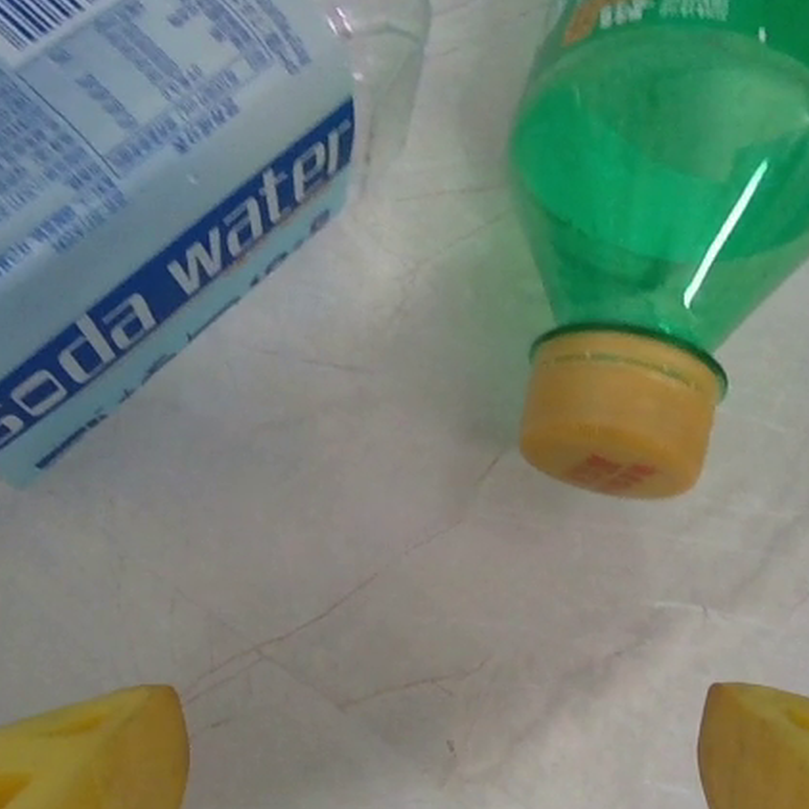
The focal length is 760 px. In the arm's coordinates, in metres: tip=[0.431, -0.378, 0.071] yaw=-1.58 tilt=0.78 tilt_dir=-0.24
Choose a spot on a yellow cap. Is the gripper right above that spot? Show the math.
Yellow cap: at (620, 422)
Going straight down, the gripper lands at: (384, 713)
Offset right in the image: about 0.027 m
Offset up in the image: about 0.041 m
Image right, in the arm's axes = (cos(yaw), sin(yaw)) = (cos(-1.58), sin(-1.58)) = (-0.009, -1.000)
Image up, in the arm's axes = (-sin(yaw), cos(yaw)) = (1.000, -0.009)
Move = offset right * image right + offset up * image up = 0.027 * (-0.009, -1.000) + 0.041 * (1.000, -0.009) = (0.041, -0.027) m
New position = tip + move = (0.431, -0.378) + (0.041, -0.027) = (0.472, -0.405) m
Distance to move = sqrt(0.041^2 + (-0.027)^2) = 0.049 m
Lined up (within 0.02 m)? 0.049 >= 0.02, so no
